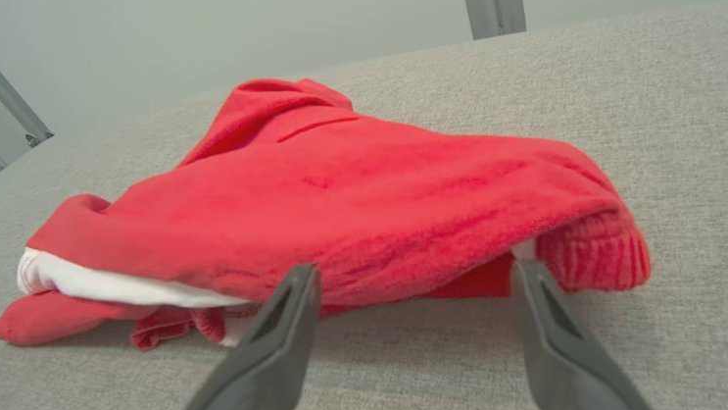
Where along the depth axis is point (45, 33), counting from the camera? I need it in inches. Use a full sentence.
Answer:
Seen from the camera, point (45, 33) lies at a depth of 37.2 inches.
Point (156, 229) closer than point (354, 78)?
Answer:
Yep
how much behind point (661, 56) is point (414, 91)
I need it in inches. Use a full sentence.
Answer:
Taking point (661, 56) as the reference, point (414, 91) is farther away by 2.5 inches.
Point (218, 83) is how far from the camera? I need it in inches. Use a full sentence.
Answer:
In this image, the depth of point (218, 83) is roughly 35.1 inches.
